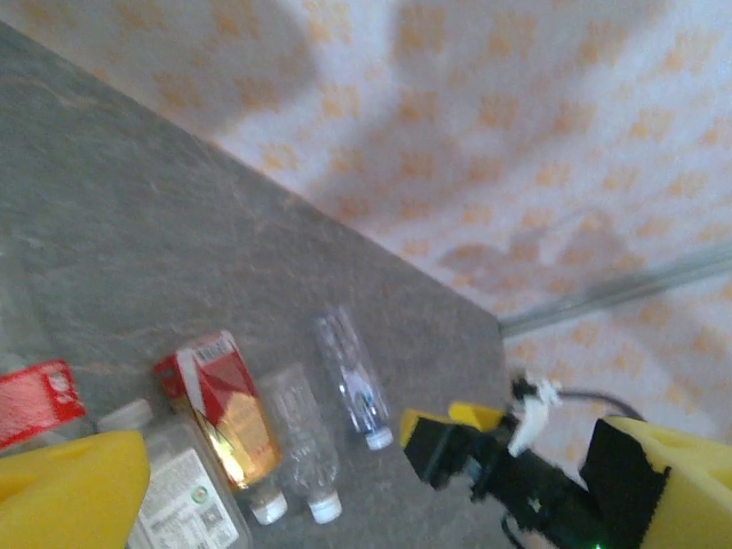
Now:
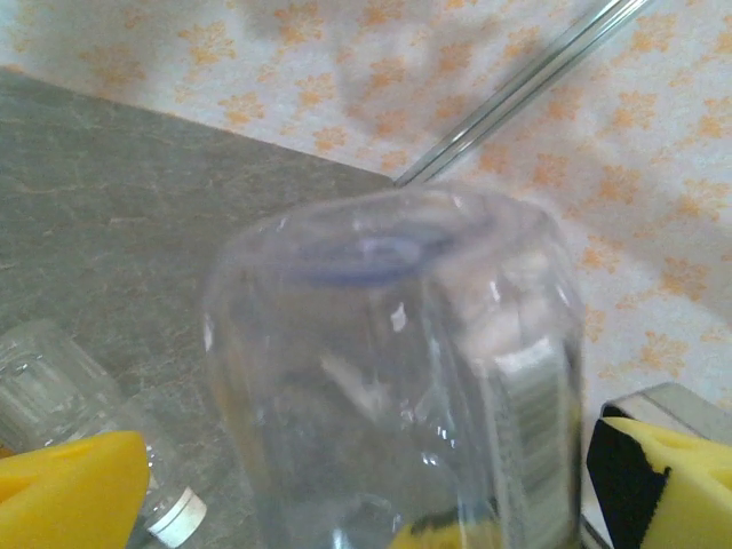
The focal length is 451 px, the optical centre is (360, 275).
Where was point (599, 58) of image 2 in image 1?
[693, 292]
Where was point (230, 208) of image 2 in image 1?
[388, 314]
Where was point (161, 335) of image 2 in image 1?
[333, 389]
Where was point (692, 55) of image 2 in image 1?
out of view
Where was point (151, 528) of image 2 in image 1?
[312, 506]
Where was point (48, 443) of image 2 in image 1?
[289, 434]
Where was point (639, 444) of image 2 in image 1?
on the gripper
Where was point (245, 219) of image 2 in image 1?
[394, 324]
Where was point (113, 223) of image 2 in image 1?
[325, 307]
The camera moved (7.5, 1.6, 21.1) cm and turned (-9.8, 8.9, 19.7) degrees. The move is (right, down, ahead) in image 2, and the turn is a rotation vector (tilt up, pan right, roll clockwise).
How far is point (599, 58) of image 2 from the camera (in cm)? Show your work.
Same point in image 1: (693, 292)
Lens distortion: small
Corrected for the turn = (693, 292) rotated by (9.8, -8.9, -19.7) degrees = (578, 123)
Shift in y = 123 − 58 = 65 px
Pixels from centre = 123 − 275 = -152 px
Depth = (focal length × move down − pixels from centre × move ahead) ÷ shift = (451 × 1.6 − (-152) × 21.1) ÷ 65 = (721.6 − (-3207.2)) ÷ 65 = 3928.8 ÷ 65 = 60.4 cm
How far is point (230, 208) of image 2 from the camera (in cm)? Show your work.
Same point in image 1: (388, 314)
Lens distortion: small
Corrected for the turn = (388, 314) rotated by (9.8, -8.9, -19.7) degrees = (317, 238)
Shift in x = 317 − 230 = 87 px
Pixels from centre = 317 − 360 = -43 px
Depth = (focal length × move right − pixels from centre × move ahead) ÷ shift = (451 × 7.5 − (-43) × 21.1) ÷ 87 = (3382.5 − (-907.3)) ÷ 87 = 4289.8 ÷ 87 = 49.3 cm
